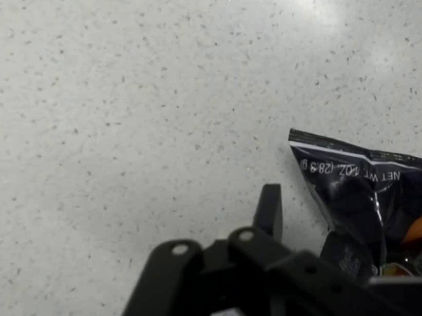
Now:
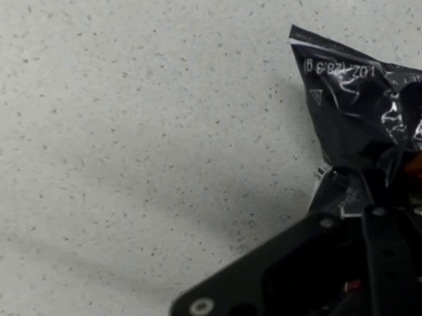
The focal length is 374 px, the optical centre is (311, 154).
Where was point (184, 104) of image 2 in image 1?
[249, 181]
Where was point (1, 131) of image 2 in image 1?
[68, 187]
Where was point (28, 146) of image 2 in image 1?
[89, 205]
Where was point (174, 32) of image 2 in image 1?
[251, 111]
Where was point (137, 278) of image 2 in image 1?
out of view
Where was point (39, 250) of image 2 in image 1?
[73, 314]
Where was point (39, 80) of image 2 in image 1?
[116, 143]
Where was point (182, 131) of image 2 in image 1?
[241, 207]
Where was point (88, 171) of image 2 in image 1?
[141, 237]
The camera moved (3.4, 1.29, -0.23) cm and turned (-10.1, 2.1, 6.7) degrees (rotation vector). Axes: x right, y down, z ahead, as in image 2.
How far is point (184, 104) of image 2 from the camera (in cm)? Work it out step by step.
Match in image 1: (249, 181)
Lens distortion: small
Corrected for the turn = (249, 181) rotated by (10.1, -2.1, -6.7) degrees = (234, 123)
Parallax in x = 234 - 184 = 50 px
Pixels from centre = 234 - 311 = -77 px
Depth = (focal length * move right - pixels from centre * move ahead) / parallax = (374 * 3.4 - (-77) * (-0.23)) / 50 = (1271.6 - 17.71) / 50 = 1253.89 / 50 = 25.1 cm
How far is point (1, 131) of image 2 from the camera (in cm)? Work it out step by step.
Match in image 1: (68, 187)
Lens distortion: small
Corrected for the turn = (68, 187) rotated by (10.1, -2.1, -6.7) degrees = (52, 151)
Parallax in x = 52 - 1 = 51 px
Pixels from centre = 52 - 311 = -259 px
Depth = (focal length * move right - pixels from centre * move ahead) / parallax = (374 * 3.4 - (-259) * (-0.23)) / 51 = (1271.6 - 59.57) / 51 = 1212.03 / 51 = 23.8 cm
